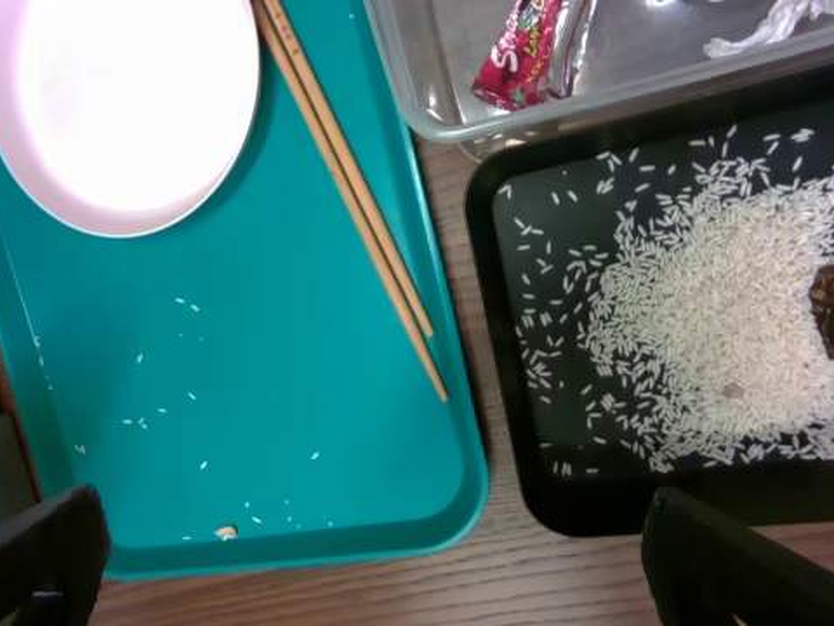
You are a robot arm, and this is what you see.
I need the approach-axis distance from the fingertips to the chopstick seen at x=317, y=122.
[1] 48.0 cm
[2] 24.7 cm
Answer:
[2]
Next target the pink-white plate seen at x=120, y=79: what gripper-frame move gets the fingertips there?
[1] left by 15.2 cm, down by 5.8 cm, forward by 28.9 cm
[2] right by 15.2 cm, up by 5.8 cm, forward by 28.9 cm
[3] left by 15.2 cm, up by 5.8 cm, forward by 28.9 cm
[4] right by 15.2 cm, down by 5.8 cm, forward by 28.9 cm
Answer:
[3]
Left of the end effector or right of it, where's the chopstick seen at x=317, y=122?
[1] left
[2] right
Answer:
[1]
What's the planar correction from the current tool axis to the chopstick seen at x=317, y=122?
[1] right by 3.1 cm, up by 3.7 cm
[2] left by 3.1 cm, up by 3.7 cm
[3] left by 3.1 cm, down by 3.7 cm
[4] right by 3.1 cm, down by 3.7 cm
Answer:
[2]
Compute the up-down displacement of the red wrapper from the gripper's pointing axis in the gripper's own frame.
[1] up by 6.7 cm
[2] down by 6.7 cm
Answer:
[1]
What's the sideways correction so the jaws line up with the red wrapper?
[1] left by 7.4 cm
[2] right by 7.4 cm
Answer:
[2]
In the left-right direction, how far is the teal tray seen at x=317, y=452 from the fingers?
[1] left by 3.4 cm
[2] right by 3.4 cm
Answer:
[1]
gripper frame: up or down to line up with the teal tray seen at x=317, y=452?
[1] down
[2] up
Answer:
[1]
